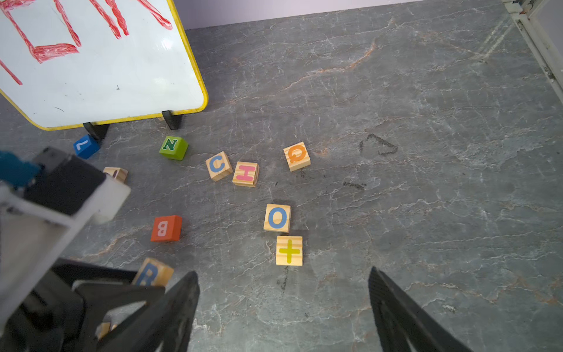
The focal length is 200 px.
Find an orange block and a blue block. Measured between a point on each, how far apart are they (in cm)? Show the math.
Orange block: at (167, 226), depth ≈ 25.6 cm
Blue block: at (86, 147), depth ≈ 33.4 cm
Difference in the image plane ≈ 21.1 cm
Depth difference = 33.4 − 25.6 = 7.8 cm
Total distance = √(difference in the image plane² + depth difference²) = √(21.1² + 7.8²) = 22.5 cm
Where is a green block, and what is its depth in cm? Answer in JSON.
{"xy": [174, 145], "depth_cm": 30.0}
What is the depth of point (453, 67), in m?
0.304
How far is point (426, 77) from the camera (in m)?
0.305
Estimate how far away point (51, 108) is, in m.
0.330
